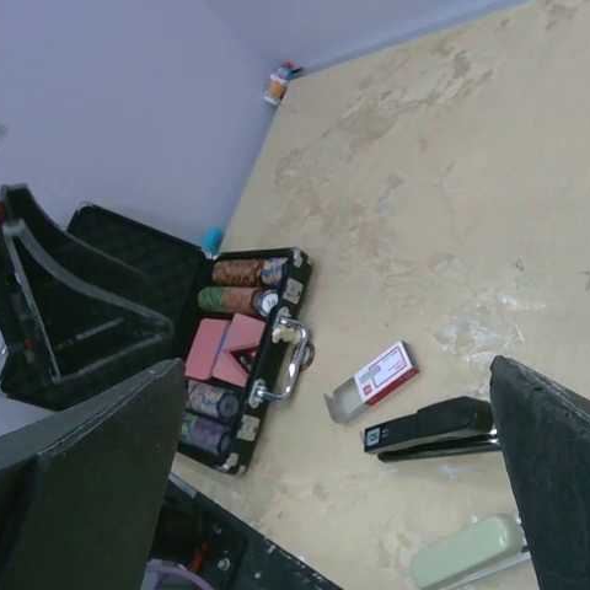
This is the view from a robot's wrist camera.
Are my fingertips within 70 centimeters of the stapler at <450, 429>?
yes
